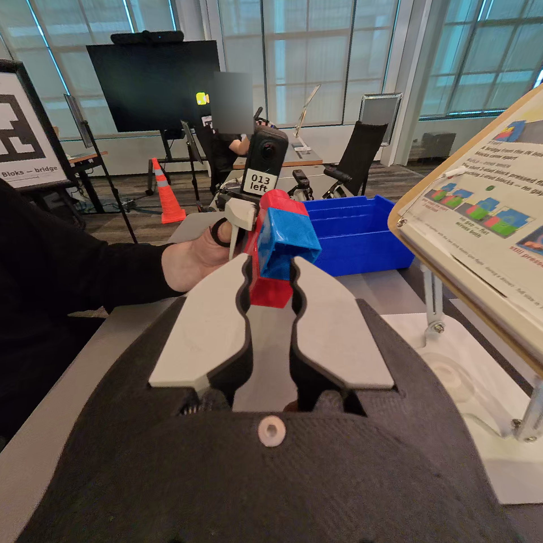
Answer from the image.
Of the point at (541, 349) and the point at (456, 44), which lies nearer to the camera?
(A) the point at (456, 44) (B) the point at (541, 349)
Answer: B
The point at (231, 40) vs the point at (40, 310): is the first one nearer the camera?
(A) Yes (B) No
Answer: B
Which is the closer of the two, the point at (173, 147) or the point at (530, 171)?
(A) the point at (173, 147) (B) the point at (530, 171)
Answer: B
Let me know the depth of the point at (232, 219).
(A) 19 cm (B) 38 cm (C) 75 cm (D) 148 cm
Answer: A
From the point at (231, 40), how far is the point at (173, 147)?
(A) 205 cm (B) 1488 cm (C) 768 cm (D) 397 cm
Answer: A
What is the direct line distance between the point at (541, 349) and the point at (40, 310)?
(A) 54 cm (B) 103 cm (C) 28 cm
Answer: A
